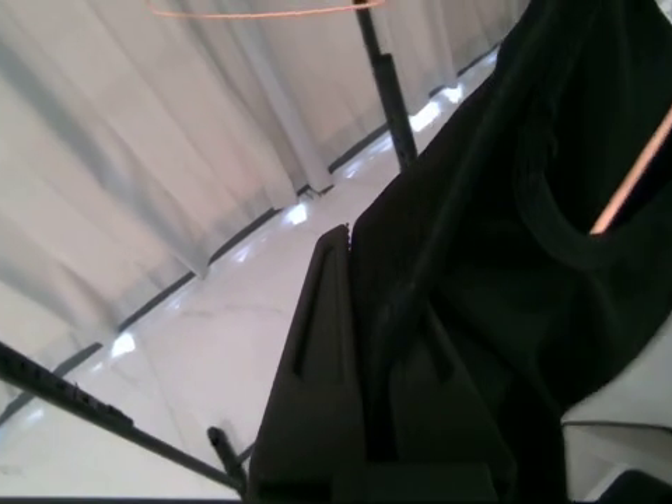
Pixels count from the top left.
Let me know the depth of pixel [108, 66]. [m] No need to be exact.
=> Roughly 1.2 m from the viewpoint.
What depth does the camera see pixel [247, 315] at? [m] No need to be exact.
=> Depth: 1.5 m.
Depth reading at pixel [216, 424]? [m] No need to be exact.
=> The camera is 1.3 m from pixel [216, 424].
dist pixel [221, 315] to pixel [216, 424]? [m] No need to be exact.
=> Best guess: 0.4 m.
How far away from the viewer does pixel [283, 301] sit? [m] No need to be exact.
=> 1.5 m or so.
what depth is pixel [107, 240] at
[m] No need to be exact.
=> I'd say 1.4 m.
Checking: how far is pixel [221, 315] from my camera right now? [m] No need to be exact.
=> The depth is 1.5 m.
